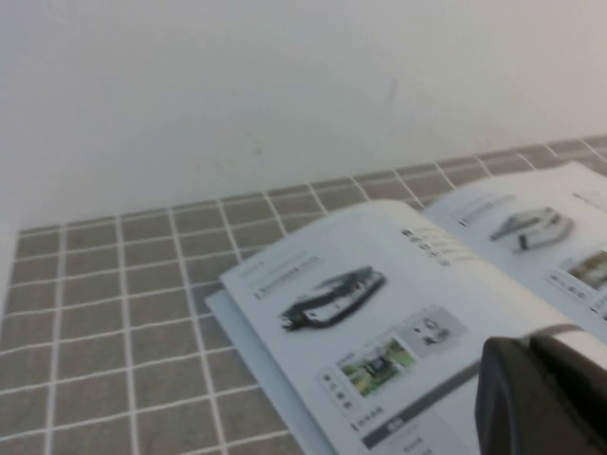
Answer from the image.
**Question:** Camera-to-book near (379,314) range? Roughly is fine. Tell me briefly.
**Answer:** Looks like 39 centimeters.

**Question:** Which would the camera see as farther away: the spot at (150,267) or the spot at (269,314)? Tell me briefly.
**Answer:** The spot at (150,267), by depth.

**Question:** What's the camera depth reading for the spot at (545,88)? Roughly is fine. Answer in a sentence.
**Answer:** Its depth is about 64 centimeters.

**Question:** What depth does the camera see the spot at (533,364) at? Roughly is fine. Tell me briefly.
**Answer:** Roughly 10 centimeters from the viewpoint.

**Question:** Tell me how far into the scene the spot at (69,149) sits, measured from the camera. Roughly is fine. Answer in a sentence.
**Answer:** That's 50 centimeters.

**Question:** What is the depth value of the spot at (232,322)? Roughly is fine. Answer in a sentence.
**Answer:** It's 42 centimeters away.

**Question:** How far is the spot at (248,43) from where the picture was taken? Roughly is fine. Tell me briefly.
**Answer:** Looks like 50 centimeters.

